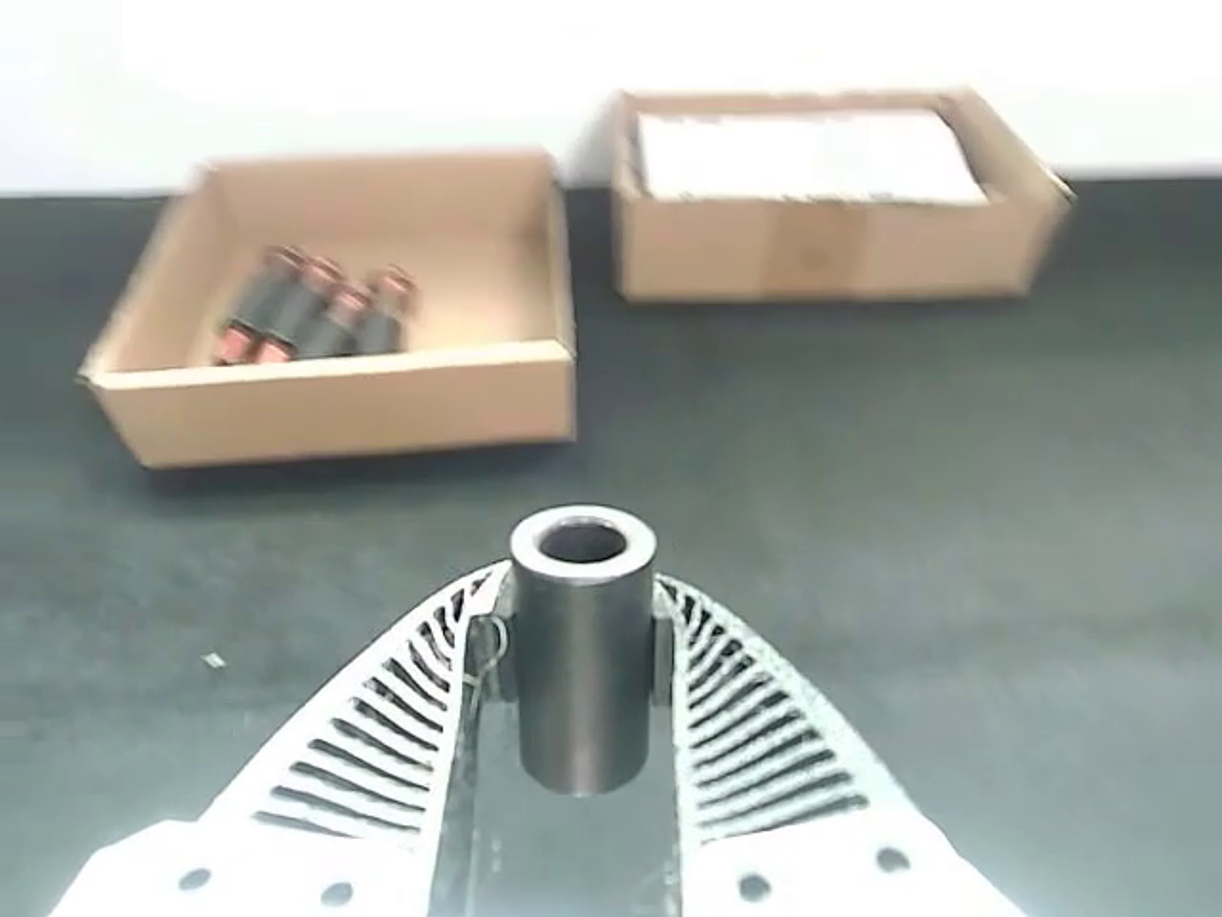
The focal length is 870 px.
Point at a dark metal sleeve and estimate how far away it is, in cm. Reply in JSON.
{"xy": [592, 740], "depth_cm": 12.4}
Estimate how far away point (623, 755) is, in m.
0.127
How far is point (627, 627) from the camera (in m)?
0.119
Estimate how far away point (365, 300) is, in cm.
37.0
